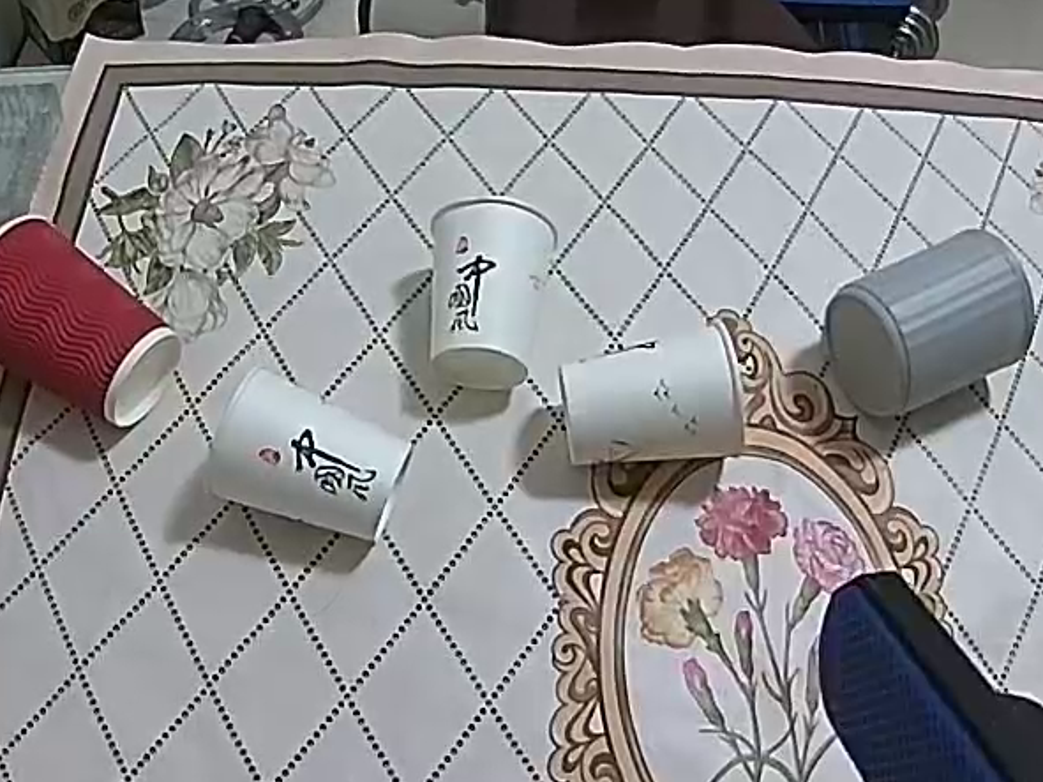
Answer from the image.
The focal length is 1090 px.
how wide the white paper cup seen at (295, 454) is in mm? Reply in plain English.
Best guess: 60 mm.
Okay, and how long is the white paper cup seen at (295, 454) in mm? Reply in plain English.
around 89 mm
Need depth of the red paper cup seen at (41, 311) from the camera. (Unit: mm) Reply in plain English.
It's about 553 mm away.
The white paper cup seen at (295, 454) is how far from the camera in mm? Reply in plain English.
505 mm from the camera.
